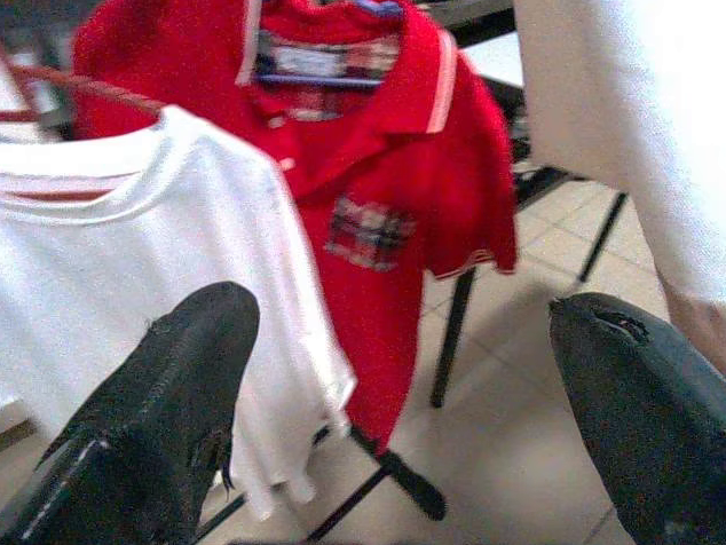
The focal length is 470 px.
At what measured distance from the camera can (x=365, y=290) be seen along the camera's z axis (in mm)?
513

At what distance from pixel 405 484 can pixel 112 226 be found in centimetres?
71.5

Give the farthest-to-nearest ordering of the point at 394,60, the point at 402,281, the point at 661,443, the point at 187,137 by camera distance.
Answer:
the point at 402,281 > the point at 394,60 > the point at 187,137 > the point at 661,443

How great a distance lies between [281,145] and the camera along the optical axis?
1.366 feet

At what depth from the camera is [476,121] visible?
0.383 meters

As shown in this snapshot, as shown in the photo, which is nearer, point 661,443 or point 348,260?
point 661,443

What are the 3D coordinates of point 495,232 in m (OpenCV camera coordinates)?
(0.129, -0.039, 0.457)

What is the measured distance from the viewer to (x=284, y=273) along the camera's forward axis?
1.157 ft

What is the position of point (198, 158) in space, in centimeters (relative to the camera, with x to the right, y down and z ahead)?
(-10.0, -6.9, 28.4)

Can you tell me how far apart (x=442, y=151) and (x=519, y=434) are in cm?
70.0

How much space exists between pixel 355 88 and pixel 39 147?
0.230m

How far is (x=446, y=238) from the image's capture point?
479 mm

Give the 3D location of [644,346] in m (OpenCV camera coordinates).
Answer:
(0.043, 0.011, 0.071)

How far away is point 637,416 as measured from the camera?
7.0 centimetres

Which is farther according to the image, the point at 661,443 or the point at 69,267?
the point at 69,267

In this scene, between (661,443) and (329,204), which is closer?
(661,443)

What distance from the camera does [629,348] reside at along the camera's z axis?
0.072 metres

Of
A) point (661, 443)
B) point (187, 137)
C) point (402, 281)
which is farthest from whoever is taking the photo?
point (402, 281)

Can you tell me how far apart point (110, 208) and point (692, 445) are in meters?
0.325

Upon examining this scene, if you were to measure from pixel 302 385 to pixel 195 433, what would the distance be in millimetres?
377

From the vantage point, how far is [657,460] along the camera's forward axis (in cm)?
6.6

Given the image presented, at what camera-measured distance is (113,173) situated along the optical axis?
0.947 ft

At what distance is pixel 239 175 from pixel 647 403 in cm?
26.7
